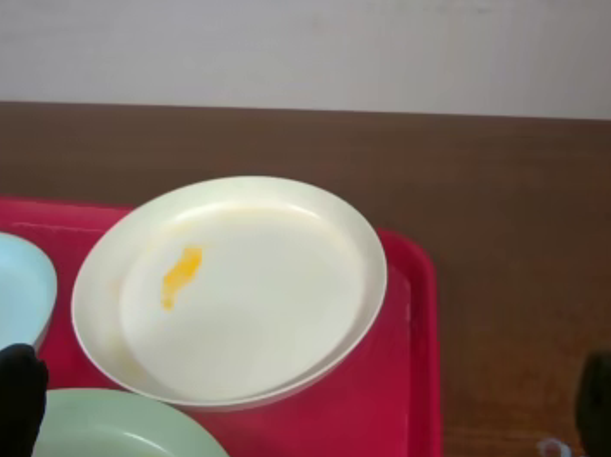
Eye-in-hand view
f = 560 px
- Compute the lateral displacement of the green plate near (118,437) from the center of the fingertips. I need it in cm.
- From here, 9.1 centimetres left.
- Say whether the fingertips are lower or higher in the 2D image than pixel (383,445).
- In the 2D image, the fingertips appear higher than pixel (383,445).
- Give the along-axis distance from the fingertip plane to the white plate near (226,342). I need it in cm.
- That'd be 18.2 centimetres.
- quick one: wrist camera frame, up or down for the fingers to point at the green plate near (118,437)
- Move down in the image.
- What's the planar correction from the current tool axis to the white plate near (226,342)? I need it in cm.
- Move 4.8 centimetres left and 15.4 centimetres down.
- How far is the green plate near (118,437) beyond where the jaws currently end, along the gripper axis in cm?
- 11.7 centimetres from the fingertips.
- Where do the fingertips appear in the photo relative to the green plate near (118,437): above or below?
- In the photo, the fingertips are above the green plate near (118,437).
